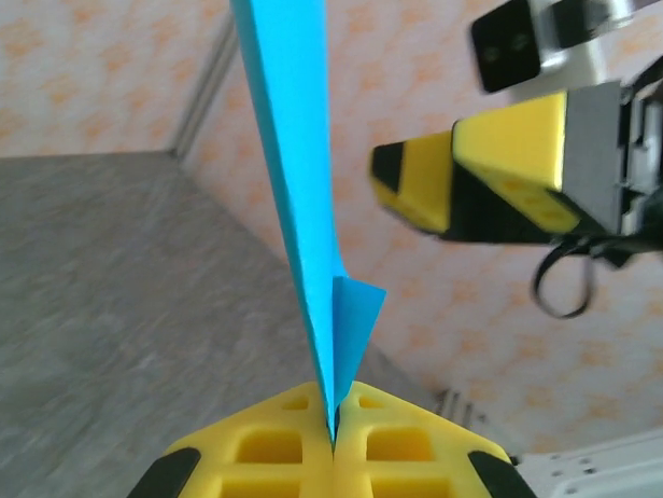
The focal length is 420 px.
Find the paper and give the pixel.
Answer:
[295,181]

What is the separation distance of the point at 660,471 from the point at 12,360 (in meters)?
0.592

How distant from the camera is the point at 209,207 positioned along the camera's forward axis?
784 mm

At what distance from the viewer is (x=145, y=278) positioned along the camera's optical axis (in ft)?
1.849

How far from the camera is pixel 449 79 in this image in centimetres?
67.0

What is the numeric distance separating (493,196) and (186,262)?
1.672 feet

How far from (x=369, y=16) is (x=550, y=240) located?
2.042ft

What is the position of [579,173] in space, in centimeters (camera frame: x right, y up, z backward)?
(9.0, 2.8, -15.4)

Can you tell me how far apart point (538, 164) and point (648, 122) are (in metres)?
0.075

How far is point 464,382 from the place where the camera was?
77.0 centimetres

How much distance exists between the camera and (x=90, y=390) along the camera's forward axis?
0.413m

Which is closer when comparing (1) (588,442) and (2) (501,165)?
(2) (501,165)

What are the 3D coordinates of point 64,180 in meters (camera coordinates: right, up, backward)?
(-0.394, 0.101, -0.614)

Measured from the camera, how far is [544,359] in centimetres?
70.4

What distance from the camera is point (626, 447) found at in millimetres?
406

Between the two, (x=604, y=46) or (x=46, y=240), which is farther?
(x=604, y=46)

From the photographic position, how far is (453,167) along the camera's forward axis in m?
0.231

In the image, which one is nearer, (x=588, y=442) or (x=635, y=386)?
(x=635, y=386)
